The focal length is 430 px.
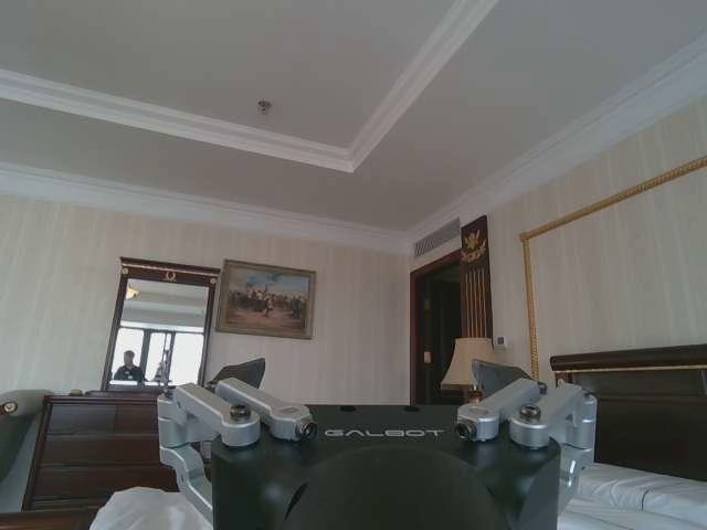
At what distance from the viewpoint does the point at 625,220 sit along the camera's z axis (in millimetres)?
2167

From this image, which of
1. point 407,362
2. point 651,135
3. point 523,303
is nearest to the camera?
point 651,135

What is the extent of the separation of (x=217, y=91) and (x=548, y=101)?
1857mm

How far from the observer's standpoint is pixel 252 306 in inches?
141.84

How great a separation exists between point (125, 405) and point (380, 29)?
8.587ft

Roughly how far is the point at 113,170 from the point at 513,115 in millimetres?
2775

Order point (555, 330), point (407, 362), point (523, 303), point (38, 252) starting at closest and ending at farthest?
1. point (555, 330)
2. point (523, 303)
3. point (38, 252)
4. point (407, 362)

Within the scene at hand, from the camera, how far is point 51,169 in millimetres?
3145

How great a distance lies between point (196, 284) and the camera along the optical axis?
11.312 ft

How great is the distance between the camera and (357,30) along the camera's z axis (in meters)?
2.066

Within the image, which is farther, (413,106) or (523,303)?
(523,303)

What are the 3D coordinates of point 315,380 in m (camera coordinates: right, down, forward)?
(-0.285, 0.937, 3.647)

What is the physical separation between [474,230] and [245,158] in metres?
1.758

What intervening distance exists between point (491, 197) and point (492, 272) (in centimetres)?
56.8

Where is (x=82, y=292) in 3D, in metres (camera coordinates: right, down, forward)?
(-1.970, 0.168, 3.170)

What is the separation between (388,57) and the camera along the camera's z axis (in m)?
2.226

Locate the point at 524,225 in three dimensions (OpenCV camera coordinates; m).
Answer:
(1.145, -0.285, 2.831)

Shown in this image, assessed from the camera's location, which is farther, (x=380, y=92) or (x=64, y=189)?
(x=64, y=189)

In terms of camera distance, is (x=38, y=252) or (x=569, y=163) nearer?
(x=569, y=163)

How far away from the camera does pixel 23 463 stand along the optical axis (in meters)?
2.746

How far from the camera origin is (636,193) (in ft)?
6.983

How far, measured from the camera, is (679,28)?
186.3 centimetres

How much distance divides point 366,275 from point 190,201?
1669 mm
